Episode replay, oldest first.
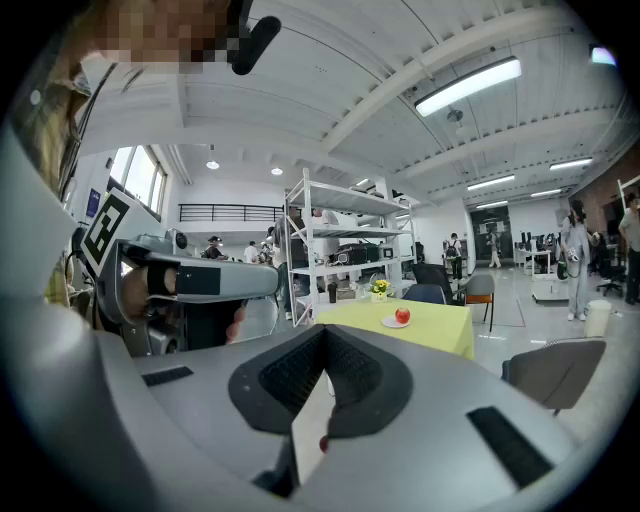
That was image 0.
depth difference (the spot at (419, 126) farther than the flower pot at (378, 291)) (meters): 0.55
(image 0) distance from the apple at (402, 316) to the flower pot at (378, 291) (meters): 0.40
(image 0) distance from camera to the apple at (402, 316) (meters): 0.69
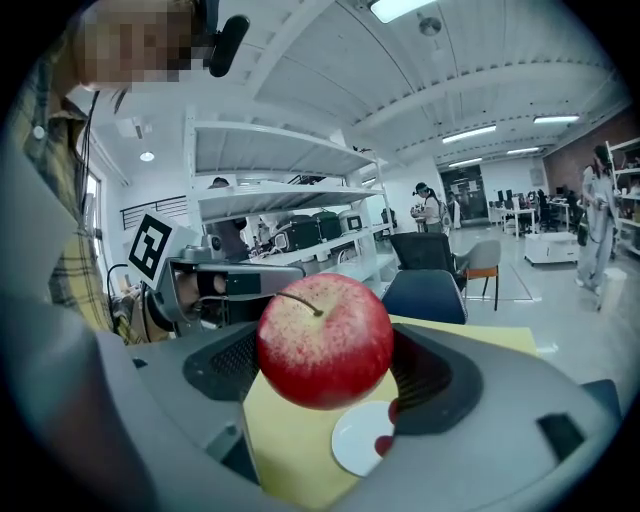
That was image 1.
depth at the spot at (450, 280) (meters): 0.60
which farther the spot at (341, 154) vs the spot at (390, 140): spot at (390, 140)
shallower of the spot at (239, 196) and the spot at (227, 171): spot at (239, 196)
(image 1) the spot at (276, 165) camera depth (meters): 1.36
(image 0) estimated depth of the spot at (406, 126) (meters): 1.68
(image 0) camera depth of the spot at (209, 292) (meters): 0.09
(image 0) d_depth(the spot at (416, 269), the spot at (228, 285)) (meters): 1.54
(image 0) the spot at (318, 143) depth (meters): 2.05
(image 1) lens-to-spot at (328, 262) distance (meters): 4.01
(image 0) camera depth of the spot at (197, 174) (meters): 5.36
